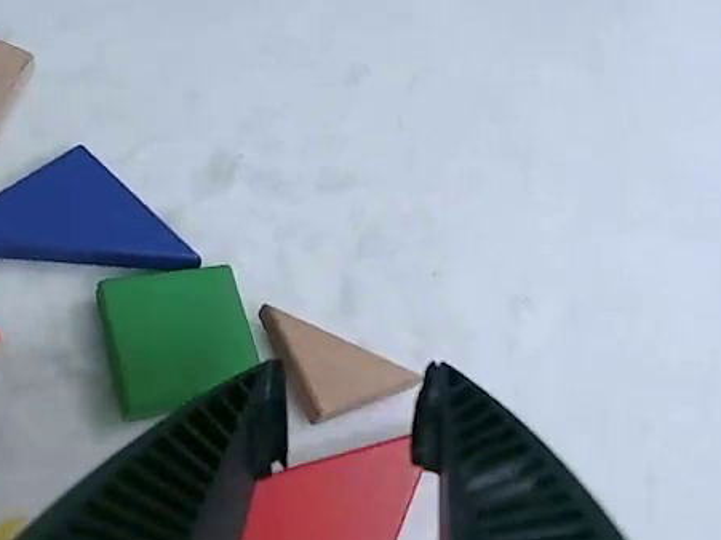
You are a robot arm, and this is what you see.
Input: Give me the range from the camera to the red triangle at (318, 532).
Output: 16.9 cm
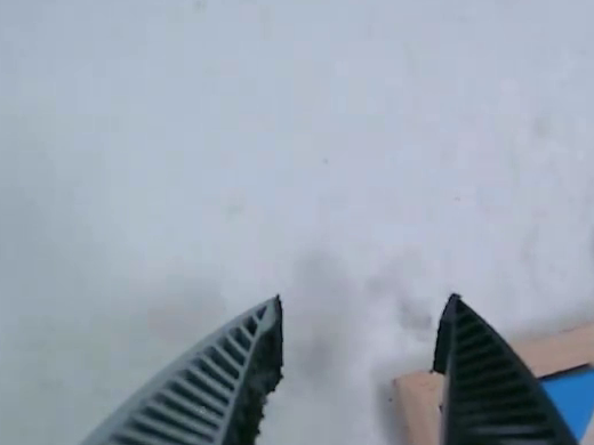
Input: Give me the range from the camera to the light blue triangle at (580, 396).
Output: 13.0 cm
